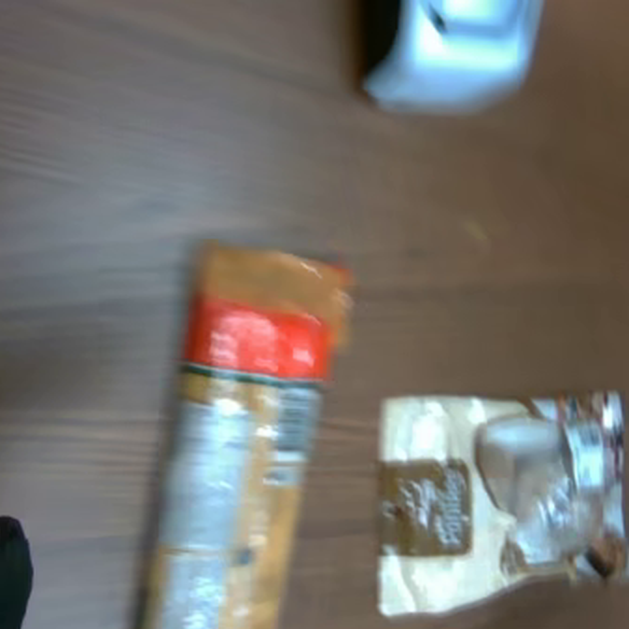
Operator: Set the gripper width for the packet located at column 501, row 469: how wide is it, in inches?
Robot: About 5.9 in.
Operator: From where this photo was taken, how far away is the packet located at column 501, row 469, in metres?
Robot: About 0.474 m.
